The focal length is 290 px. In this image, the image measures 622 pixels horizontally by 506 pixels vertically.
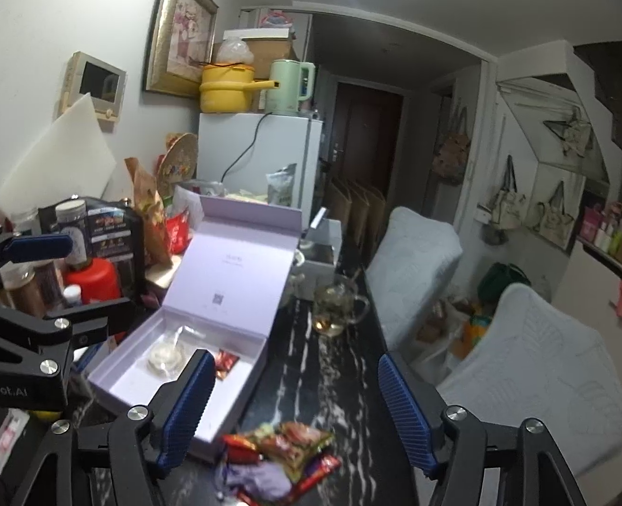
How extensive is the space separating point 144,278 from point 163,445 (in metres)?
0.580

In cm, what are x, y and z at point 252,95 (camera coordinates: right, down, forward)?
(-24.0, -67.3, 109.1)

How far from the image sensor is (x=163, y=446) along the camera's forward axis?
0.066 metres

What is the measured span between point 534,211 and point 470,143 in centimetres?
74.4

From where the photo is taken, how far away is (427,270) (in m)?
0.746

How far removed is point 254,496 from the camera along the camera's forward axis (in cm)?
25.3

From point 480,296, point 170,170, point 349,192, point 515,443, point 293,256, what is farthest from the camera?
point 480,296

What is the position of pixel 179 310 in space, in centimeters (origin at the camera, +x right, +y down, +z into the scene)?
(-24.5, 10.4, 49.4)

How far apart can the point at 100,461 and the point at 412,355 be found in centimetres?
186.1

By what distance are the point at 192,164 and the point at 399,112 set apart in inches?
138.82

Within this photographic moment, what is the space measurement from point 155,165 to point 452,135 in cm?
213.2

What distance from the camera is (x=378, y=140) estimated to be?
3.747 meters

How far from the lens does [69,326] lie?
0.271ft

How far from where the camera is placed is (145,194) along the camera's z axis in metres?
0.496

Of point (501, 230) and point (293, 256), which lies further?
point (501, 230)

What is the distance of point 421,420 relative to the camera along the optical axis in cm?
8.0

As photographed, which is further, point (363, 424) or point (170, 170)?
point (170, 170)

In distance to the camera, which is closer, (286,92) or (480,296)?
(286,92)

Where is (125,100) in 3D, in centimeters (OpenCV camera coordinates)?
(-53.8, -46.7, 64.6)

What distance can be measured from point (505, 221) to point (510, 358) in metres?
1.678

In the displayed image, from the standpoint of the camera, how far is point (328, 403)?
42.7cm

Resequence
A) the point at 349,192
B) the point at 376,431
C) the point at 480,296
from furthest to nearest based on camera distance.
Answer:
the point at 480,296
the point at 349,192
the point at 376,431

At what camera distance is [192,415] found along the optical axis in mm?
90
